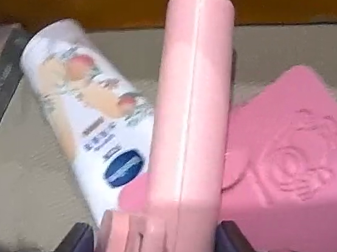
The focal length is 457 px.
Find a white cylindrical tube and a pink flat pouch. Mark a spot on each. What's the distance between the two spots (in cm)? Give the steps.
White cylindrical tube: at (91, 117), depth: about 22.4 cm
Pink flat pouch: at (310, 166), depth: about 16.1 cm
Difference across the image: about 9.1 cm
Depth difference = 22.4 - 16.1 = 6.3 cm
Distance = sqrt(difference across the image^2 + depth difference^2) = sqrt(9.1^2 + 6.3^2) = 11.1 cm
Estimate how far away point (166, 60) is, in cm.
16.6
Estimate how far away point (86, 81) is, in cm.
23.0
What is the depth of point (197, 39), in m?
0.161
